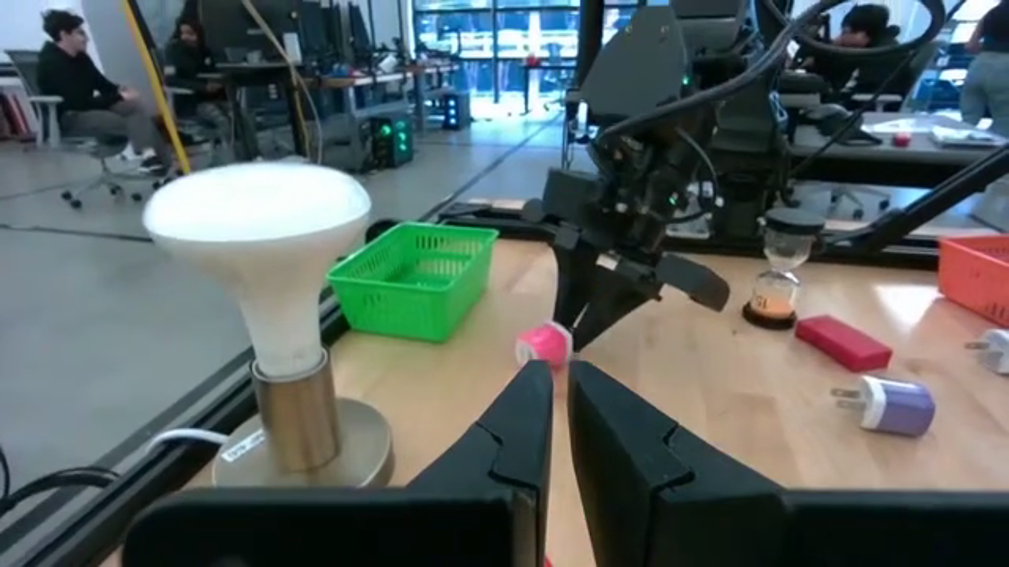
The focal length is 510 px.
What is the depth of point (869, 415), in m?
0.32
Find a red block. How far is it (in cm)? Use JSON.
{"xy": [863, 355], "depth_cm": 38.2}
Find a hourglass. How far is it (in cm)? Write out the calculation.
Pixel: (793, 227)
Edge pixels: (763, 326), (797, 209)
Apparent size = √((797 - 763)² + (326 - 209)²) = 122 px
True size ≈ 10.4 cm
Depth = focal length × true size / apparent size = 510 × 10.4 / 122 = 43.5 cm
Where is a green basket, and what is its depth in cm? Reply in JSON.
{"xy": [415, 301], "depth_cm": 41.2}
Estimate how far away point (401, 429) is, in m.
0.34
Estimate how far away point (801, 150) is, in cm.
87.6
